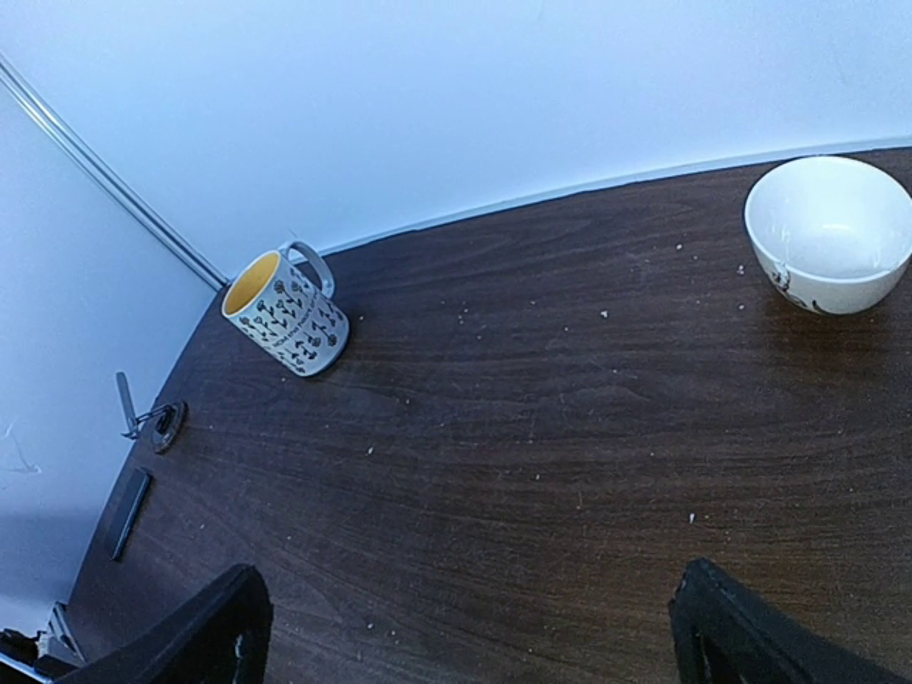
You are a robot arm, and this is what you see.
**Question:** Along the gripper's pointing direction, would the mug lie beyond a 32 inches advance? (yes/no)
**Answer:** no

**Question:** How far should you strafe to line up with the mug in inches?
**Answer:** left 7.0 inches

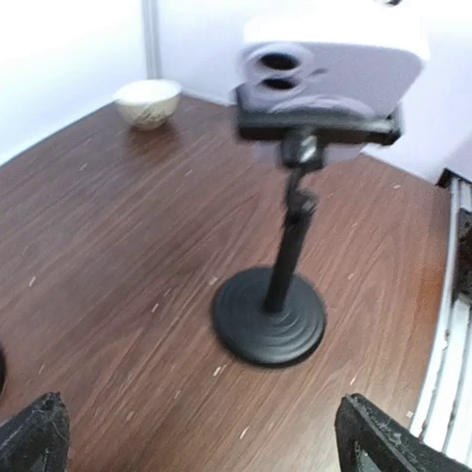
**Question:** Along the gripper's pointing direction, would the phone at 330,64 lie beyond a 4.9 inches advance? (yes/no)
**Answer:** no

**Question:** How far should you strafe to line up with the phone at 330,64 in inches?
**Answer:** right 1.9 inches

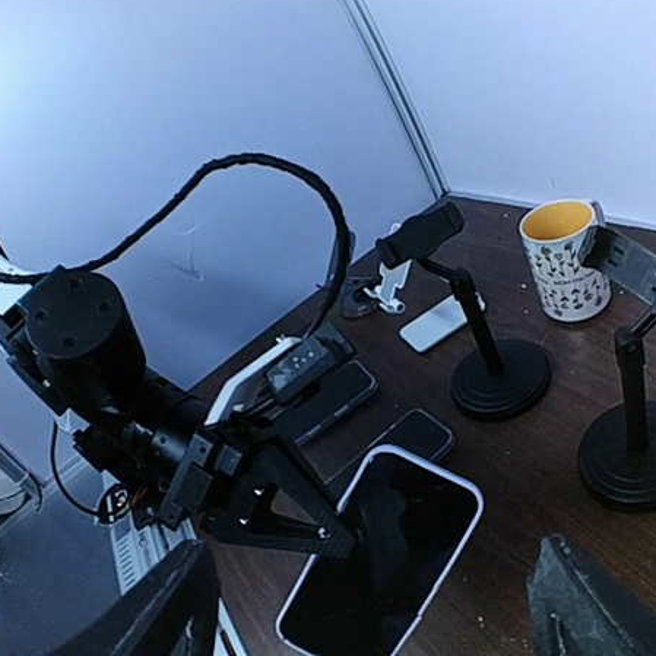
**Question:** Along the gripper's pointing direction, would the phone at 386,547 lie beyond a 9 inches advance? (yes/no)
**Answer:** no

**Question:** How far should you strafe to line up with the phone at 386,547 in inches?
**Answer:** right 0.4 inches

